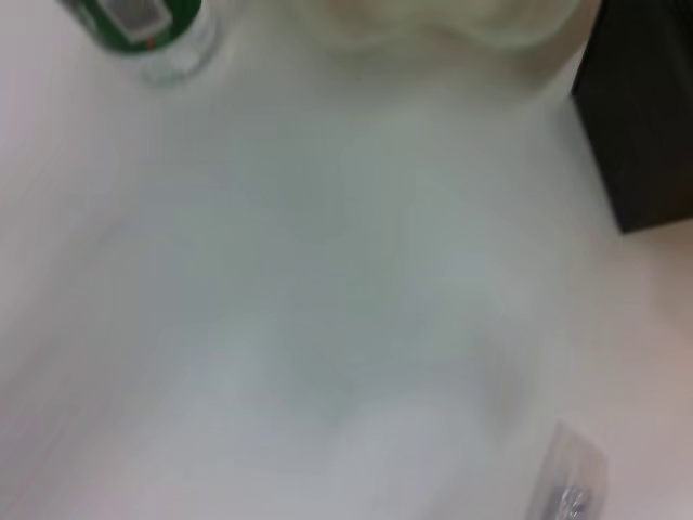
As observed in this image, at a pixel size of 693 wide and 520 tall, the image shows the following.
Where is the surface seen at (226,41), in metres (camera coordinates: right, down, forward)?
(-0.061, -0.106, 0.317)

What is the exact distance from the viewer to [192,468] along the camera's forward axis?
0.888 feet

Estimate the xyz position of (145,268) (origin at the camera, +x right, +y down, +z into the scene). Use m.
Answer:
(-0.093, 0.003, 0.295)

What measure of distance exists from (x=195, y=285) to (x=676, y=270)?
0.200 m

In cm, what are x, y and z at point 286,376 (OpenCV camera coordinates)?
(-2.8, 4.8, 27.5)

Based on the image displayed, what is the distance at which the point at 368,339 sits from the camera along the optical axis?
0.274 meters

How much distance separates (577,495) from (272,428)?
0.121 metres

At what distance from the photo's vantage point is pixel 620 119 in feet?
0.777

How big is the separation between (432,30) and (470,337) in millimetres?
143

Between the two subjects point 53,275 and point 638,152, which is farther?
point 53,275

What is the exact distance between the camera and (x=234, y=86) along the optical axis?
311 millimetres

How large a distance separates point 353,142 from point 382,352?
3.77 inches

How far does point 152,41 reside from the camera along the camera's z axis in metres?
0.282

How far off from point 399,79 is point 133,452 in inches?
7.84

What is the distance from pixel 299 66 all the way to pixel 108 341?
152 mm

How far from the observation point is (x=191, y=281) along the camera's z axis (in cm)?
29.1

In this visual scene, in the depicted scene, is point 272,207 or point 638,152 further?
point 272,207

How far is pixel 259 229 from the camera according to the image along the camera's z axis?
0.292 meters

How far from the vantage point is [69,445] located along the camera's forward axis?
27.9 cm

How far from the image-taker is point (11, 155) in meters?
0.317
